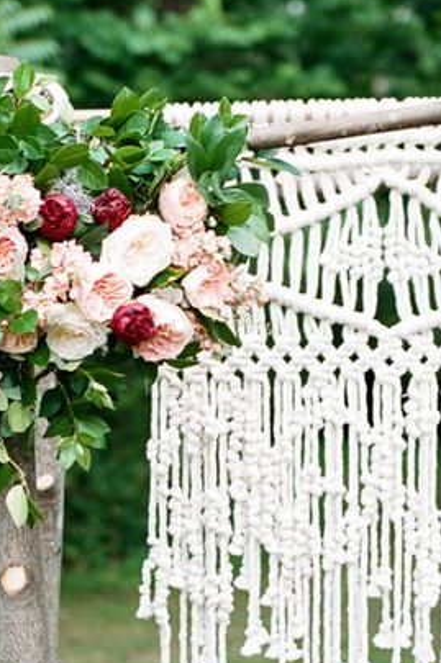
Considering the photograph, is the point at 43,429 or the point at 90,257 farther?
the point at 43,429

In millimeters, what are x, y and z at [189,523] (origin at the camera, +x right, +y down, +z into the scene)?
(-49, 302, 2100)

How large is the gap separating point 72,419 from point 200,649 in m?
0.47

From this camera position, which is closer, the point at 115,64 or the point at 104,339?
the point at 104,339

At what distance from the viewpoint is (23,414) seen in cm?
184

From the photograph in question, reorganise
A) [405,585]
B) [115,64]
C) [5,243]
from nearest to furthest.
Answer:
[5,243] < [405,585] < [115,64]

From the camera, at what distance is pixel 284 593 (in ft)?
6.91

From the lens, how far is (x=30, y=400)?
73.2 inches

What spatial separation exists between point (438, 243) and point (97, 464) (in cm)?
449

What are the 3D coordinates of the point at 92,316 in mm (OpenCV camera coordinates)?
(-175, -20, 1820)

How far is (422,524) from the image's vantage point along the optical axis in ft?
6.84

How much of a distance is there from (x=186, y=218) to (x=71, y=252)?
0.19 metres

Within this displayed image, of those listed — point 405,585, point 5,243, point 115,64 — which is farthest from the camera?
point 115,64

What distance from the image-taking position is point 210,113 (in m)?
2.06

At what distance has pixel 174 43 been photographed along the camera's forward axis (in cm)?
576

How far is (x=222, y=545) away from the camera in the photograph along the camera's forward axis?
2.11 meters

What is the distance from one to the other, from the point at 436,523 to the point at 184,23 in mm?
4146

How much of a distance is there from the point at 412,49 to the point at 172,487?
4.55 metres

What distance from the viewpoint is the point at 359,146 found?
7.07 feet

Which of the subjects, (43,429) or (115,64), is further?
(115,64)

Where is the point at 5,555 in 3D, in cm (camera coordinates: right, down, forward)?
(-32, 34, 200)

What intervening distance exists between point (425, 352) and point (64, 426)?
582mm

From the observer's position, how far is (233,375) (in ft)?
6.89
